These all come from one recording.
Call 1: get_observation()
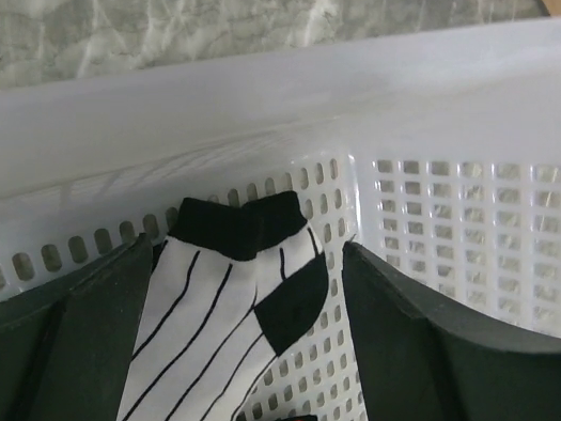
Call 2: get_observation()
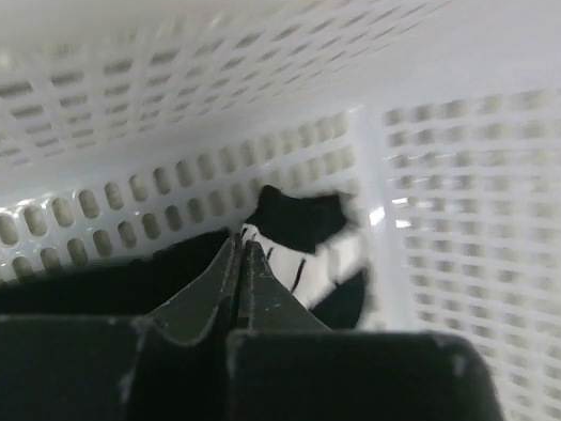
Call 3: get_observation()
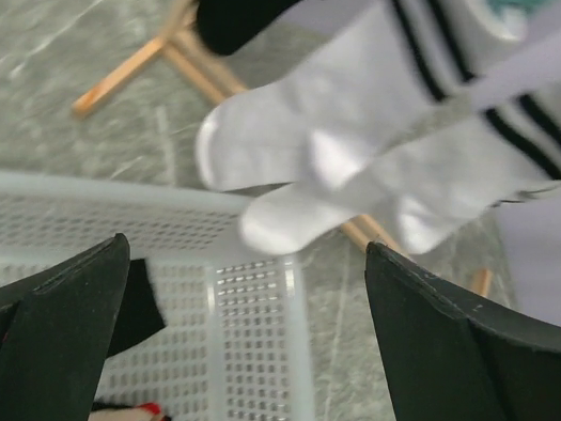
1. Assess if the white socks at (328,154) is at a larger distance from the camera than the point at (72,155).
No.
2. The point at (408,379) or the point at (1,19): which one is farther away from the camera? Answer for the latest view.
The point at (1,19).
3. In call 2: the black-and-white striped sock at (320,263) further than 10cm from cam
Yes.
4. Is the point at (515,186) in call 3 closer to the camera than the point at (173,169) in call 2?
No.
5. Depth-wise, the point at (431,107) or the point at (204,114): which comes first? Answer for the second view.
The point at (204,114).
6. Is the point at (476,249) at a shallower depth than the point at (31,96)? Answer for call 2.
No.
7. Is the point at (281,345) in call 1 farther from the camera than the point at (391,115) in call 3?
No.
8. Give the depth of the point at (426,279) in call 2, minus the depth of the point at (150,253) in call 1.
5.8cm.
